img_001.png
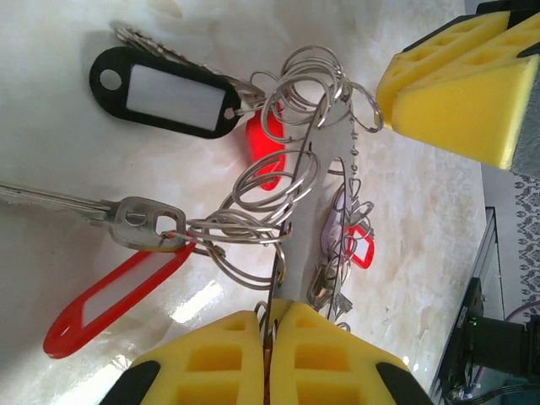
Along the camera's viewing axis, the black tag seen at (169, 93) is 11 cm out.
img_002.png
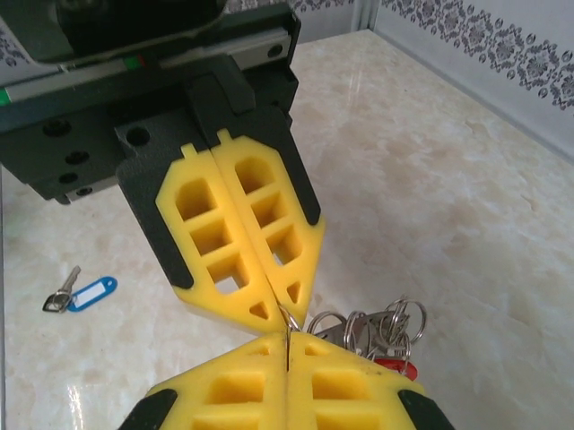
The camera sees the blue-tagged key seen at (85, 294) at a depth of 35 cm.
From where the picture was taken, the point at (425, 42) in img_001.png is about 14 cm away.
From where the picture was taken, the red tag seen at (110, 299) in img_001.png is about 9 cm away.
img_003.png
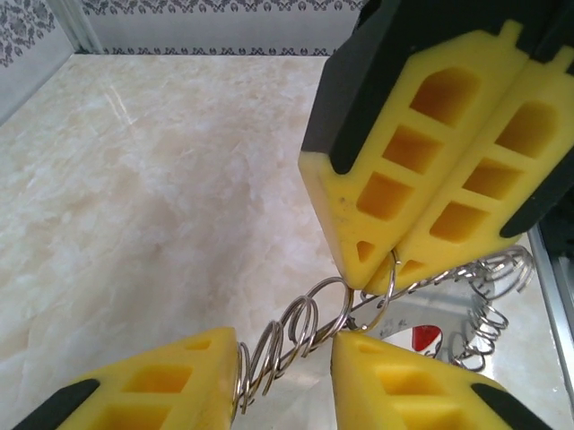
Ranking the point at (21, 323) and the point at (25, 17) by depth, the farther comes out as the point at (25, 17).
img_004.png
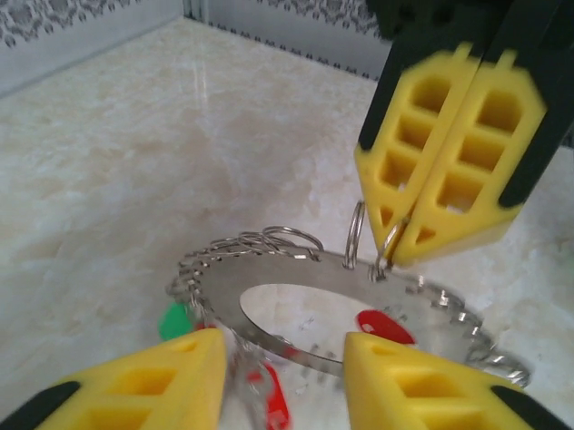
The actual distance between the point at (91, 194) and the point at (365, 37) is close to 52 cm.
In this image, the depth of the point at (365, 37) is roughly 63 cm.
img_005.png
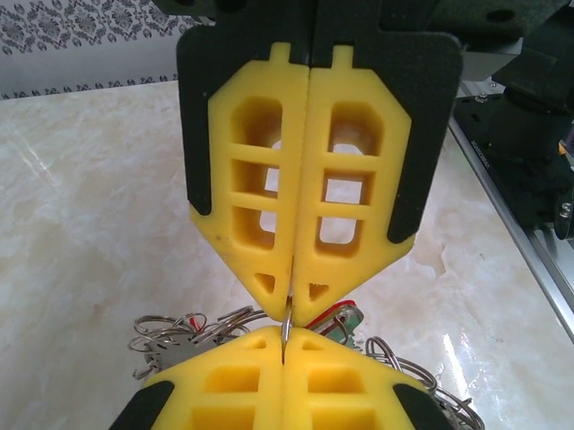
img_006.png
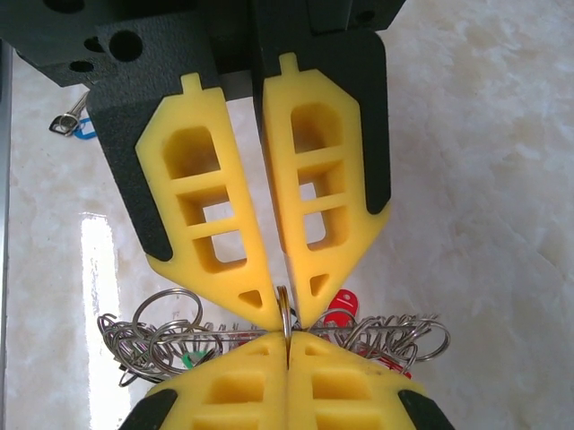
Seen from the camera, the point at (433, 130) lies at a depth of 35 cm.
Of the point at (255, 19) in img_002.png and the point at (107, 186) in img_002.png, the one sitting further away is the point at (107, 186) in img_002.png.
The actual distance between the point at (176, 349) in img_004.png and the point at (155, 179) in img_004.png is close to 34 cm.
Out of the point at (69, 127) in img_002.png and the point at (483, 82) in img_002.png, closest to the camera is the point at (69, 127) in img_002.png.
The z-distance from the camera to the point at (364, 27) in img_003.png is 7 cm.
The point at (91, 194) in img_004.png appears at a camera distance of 37 cm.
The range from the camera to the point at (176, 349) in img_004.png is 8 cm.
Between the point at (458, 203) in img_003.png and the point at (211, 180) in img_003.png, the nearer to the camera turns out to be the point at (458, 203) in img_003.png.
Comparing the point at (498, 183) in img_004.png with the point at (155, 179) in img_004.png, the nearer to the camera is the point at (498, 183) in img_004.png.
